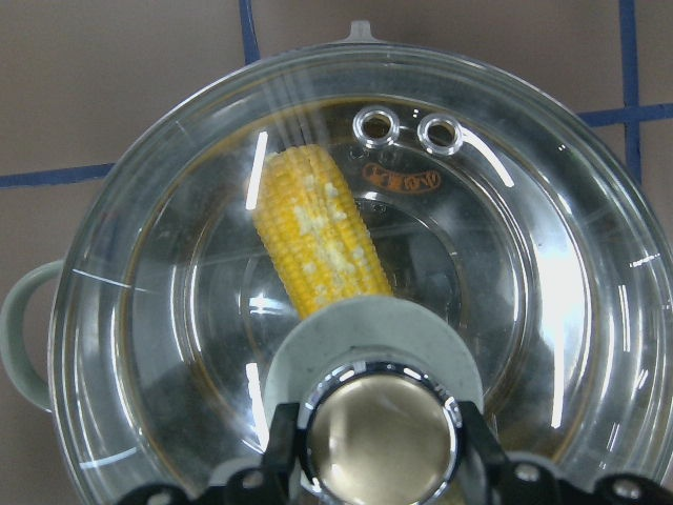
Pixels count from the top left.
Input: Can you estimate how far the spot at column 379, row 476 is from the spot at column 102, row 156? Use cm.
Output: 28.2
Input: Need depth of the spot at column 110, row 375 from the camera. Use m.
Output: 0.204
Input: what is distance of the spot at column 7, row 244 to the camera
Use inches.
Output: 13.0
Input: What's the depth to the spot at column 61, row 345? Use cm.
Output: 19.2
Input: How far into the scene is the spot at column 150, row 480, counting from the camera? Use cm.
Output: 20.6
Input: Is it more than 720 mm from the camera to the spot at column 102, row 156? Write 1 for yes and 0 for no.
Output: 0
